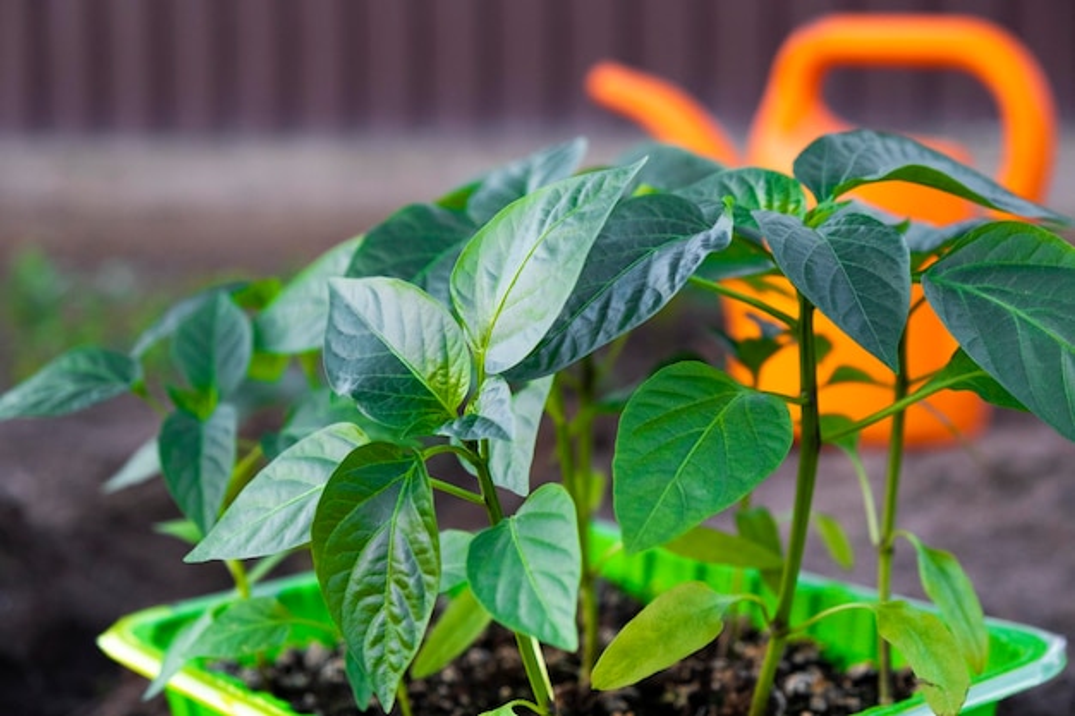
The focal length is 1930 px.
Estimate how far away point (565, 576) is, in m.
0.544
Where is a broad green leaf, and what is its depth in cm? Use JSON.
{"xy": [900, 163], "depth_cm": 60.7}
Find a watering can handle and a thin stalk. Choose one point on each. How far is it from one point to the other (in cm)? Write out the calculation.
Watering can handle: pixel (921, 52), depth: about 118.3 cm
Thin stalk: pixel (892, 517), depth: about 66.2 cm
Gap across the image: about 26.8 cm
Depth gap = 118.3 - 66.2 = 52.1 cm
Total distance = sqrt(gap across the image^2 + depth gap^2) = sqrt(26.8^2 + 52.1^2) = 58.6 cm
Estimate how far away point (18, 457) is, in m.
1.158
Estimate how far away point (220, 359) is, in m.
0.666
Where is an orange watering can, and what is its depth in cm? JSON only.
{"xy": [811, 121], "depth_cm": 128.5}
